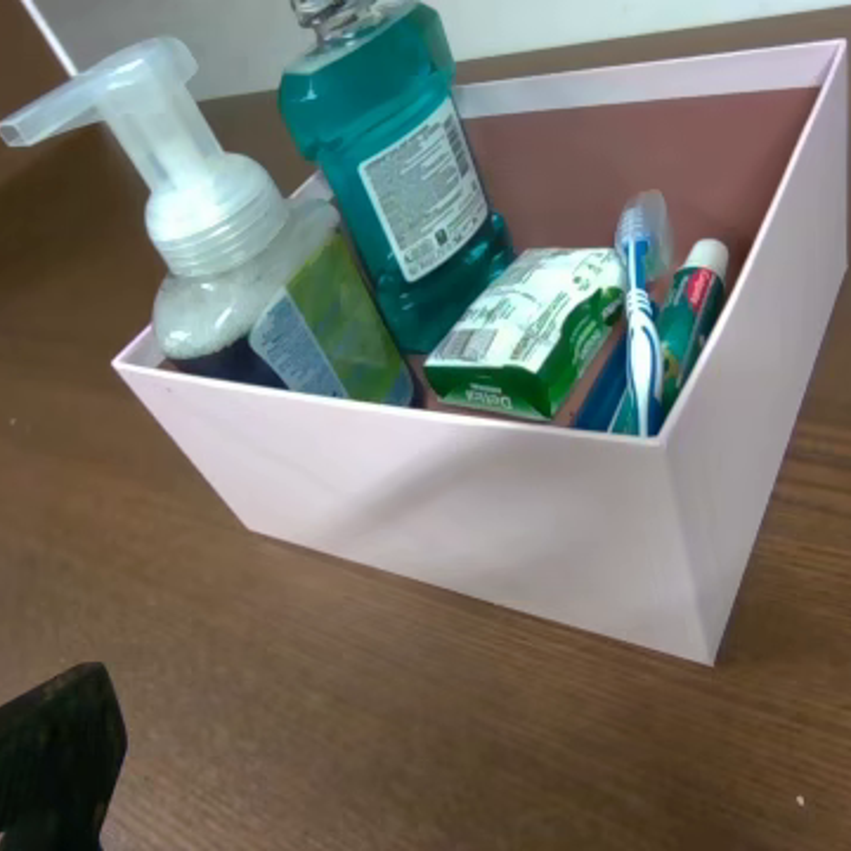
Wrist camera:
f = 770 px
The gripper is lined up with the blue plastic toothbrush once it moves 6.1 centimeters right and 1.2 centimeters up.
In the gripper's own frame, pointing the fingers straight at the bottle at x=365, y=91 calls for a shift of 4.8 centimeters left and 6.6 centimeters up.
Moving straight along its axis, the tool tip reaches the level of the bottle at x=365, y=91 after 24.1 centimeters.
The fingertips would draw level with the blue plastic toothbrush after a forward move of 24.1 centimeters.
